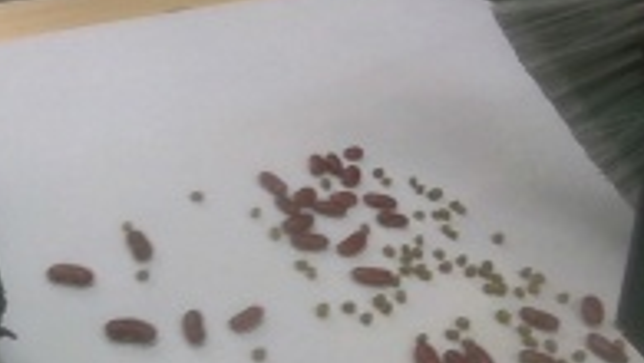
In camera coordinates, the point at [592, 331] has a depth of 30.4 cm.
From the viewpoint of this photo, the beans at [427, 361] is 26.5 cm away.
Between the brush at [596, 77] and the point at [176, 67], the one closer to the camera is the brush at [596, 77].
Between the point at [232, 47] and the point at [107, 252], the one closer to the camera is the point at [107, 252].
